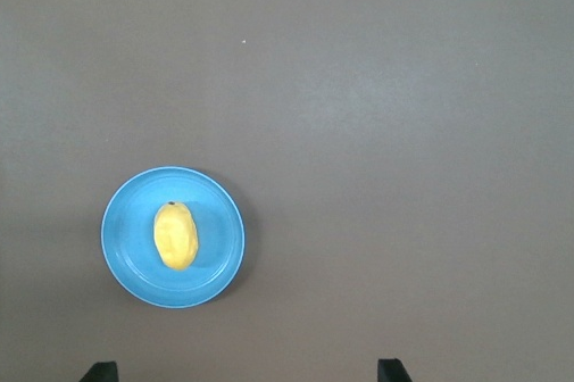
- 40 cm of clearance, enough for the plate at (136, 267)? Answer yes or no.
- yes
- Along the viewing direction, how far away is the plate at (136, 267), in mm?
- approximately 621 mm
